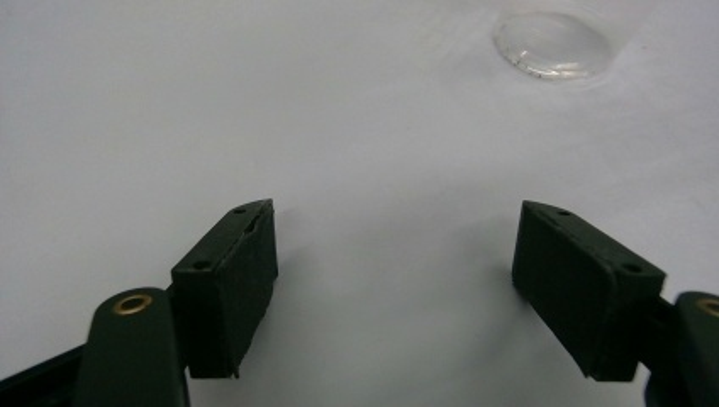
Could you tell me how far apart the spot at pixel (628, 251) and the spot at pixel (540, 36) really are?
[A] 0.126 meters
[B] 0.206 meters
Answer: [A]
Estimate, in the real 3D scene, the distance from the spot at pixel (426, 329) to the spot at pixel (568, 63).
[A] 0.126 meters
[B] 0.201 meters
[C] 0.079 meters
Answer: [A]
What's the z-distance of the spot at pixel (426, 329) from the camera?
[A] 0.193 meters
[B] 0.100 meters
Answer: [B]
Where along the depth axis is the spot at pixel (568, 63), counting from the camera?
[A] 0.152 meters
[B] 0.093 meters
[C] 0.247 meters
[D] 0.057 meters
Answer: [A]
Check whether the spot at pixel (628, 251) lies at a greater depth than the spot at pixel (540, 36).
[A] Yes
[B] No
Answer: [B]
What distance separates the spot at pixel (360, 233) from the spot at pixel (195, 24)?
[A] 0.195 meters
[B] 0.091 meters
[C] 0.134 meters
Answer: [C]
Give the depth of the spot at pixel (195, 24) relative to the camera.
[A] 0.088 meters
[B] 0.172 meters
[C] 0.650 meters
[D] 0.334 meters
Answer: [B]
